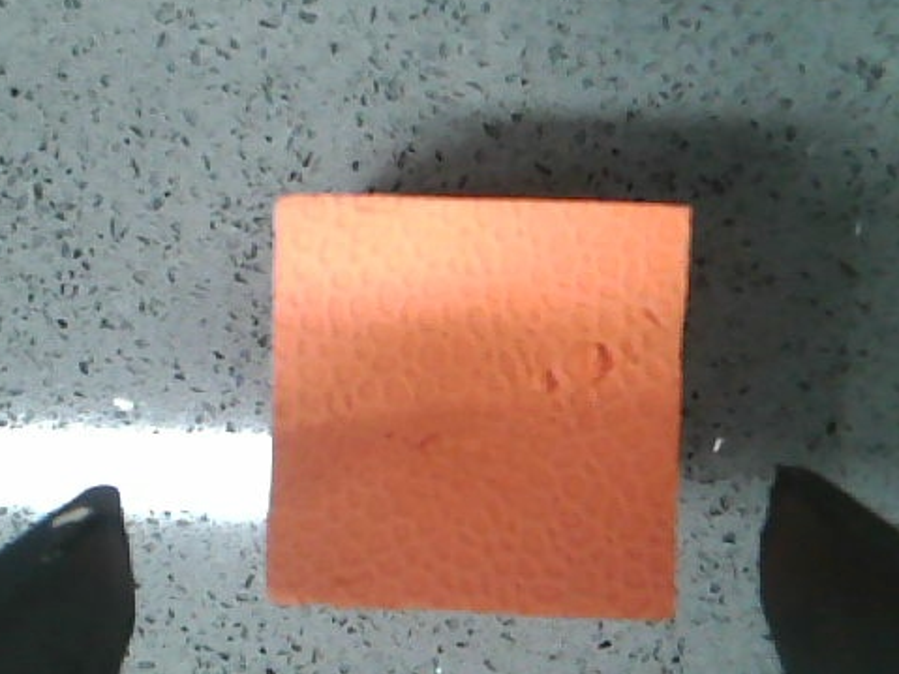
Prompt: Does the photo show a cube? Write 1 for yes and 0 for no.
Response: 1

